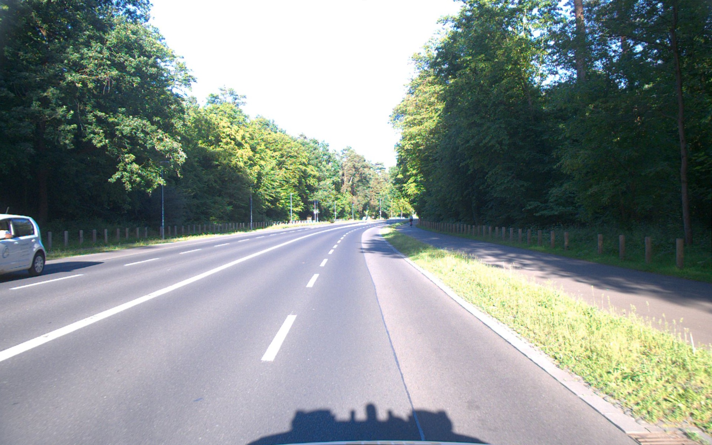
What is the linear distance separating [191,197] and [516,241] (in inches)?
1387

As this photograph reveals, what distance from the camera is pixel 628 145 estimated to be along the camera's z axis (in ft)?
78.0

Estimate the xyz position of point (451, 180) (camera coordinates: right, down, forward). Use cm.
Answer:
(689, -286, 4609)

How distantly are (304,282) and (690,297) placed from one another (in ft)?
25.6

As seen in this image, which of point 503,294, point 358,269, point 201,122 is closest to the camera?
point 503,294

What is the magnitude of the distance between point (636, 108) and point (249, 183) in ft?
198

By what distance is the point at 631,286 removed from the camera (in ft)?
40.7

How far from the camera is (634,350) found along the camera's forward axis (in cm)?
658

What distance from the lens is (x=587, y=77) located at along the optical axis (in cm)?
2188

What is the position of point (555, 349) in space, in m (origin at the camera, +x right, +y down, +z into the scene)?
(2.26, 1.45, 6.99)

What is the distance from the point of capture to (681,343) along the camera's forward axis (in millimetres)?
6823

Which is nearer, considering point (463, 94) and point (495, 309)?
point (495, 309)

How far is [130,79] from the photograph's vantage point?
106ft

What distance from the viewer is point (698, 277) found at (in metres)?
13.5

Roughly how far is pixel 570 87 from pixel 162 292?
52.0 ft

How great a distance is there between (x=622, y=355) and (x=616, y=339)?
1.19 feet

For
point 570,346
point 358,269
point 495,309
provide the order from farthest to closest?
1. point 358,269
2. point 495,309
3. point 570,346

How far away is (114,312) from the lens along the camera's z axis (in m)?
9.40

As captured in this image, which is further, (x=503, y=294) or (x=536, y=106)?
(x=536, y=106)

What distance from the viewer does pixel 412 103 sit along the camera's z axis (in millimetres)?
54929

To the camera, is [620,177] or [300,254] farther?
[300,254]

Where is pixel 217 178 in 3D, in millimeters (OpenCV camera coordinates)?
(-16758, -4500, 69572)

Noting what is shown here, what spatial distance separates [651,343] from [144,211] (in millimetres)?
49401
